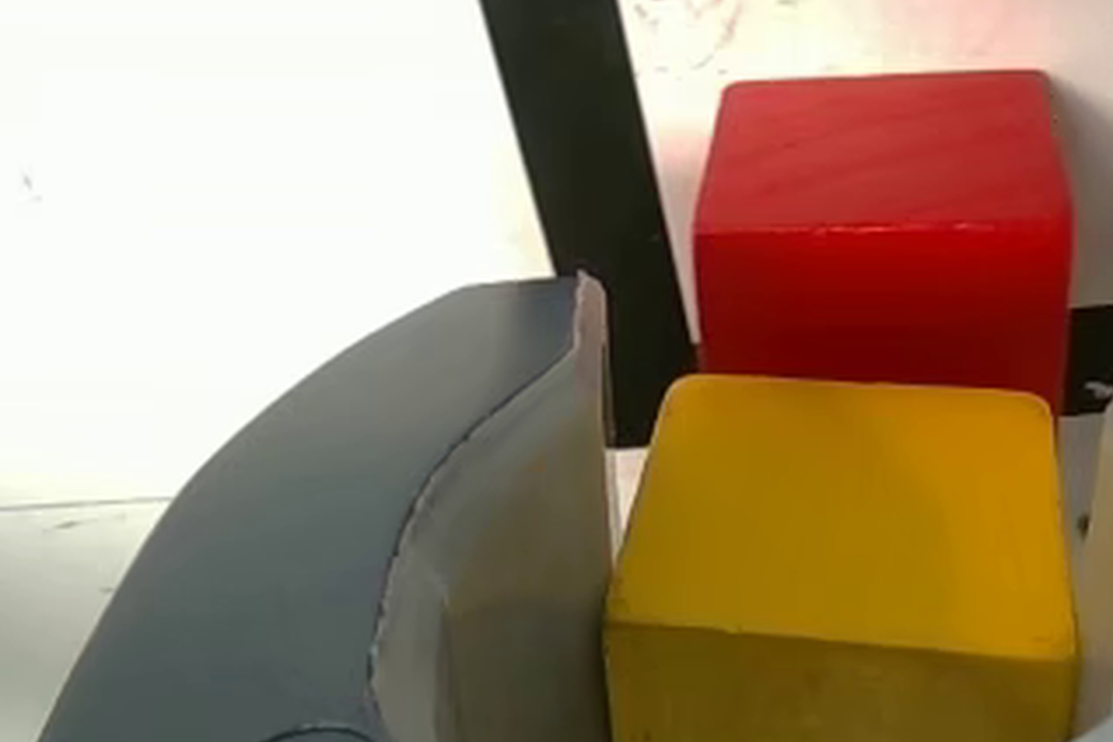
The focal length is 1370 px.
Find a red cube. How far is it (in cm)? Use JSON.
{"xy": [883, 232], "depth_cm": 14.2}
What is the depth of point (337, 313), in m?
0.210
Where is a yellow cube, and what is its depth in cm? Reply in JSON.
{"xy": [838, 593], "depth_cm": 11.6}
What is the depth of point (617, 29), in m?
0.175
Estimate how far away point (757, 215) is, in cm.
14.7
